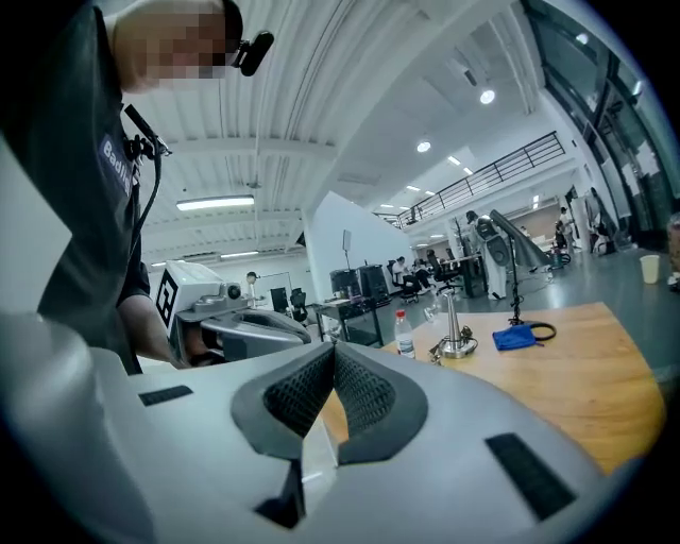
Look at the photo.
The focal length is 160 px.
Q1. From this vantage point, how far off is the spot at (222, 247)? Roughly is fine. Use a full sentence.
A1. Measured from the camera, the spot at (222, 247) is 411 centimetres away.

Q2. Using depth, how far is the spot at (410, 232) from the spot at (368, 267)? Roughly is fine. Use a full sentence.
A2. Going straight from the spot at (410, 232) to the spot at (368, 267) covers 247 centimetres.

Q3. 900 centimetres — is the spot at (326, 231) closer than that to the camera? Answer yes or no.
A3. Yes.

